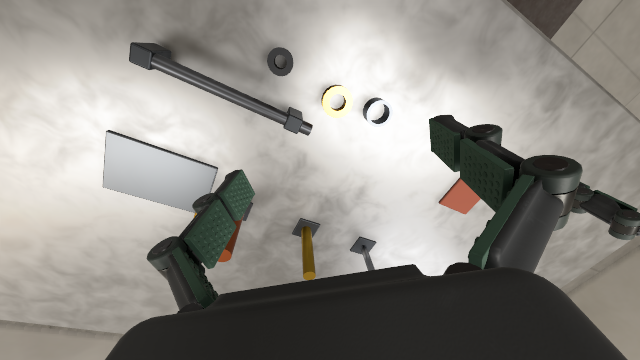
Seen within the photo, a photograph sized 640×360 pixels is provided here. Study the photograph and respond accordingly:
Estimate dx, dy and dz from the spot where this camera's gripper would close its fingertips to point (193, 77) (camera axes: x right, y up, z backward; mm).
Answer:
(-181, 124, -138)

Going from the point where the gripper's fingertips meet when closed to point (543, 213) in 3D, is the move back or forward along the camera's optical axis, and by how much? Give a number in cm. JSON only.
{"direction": "back", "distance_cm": 9.6}

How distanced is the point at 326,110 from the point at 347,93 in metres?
0.04

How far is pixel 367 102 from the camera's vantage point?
398 millimetres

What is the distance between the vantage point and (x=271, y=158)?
0.44 metres

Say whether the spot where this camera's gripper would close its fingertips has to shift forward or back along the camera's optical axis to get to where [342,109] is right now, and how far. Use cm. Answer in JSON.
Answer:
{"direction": "forward", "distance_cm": 21.6}

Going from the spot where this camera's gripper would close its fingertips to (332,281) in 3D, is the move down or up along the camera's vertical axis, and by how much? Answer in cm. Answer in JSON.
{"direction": "down", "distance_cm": 3.9}

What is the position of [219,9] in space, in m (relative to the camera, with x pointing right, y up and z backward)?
(-0.140, 0.238, -0.317)

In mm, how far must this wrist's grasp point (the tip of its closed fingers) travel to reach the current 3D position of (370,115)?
278

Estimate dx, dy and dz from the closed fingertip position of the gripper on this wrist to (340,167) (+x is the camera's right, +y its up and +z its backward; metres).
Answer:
(0.032, 0.011, -0.292)

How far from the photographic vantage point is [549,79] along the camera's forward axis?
41.5 centimetres

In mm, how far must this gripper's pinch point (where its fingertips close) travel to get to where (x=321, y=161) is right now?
282

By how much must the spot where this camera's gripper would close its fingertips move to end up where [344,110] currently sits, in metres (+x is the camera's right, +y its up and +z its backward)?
(0.032, 0.104, -0.217)

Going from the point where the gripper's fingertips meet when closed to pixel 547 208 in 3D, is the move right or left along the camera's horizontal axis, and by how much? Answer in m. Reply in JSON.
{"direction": "right", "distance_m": 0.066}

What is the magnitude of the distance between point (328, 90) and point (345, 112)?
4.7cm

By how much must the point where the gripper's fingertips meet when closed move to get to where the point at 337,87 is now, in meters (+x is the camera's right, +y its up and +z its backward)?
(0.019, 0.135, -0.198)

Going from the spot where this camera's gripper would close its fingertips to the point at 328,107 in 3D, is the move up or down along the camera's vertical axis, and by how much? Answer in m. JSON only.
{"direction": "up", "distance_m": 0.107}

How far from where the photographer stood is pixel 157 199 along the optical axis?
0.45 metres

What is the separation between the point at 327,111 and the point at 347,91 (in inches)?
1.78

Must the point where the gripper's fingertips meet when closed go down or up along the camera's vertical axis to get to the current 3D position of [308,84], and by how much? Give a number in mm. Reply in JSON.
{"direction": "up", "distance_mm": 144}
